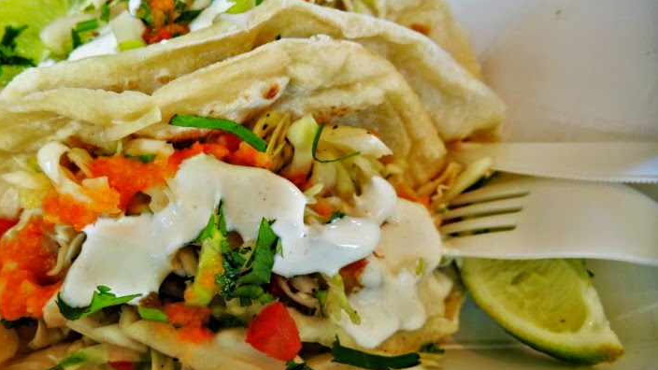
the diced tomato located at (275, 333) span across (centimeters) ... 1.5
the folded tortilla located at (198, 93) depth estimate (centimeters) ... 16.3
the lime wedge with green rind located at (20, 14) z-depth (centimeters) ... 21.2
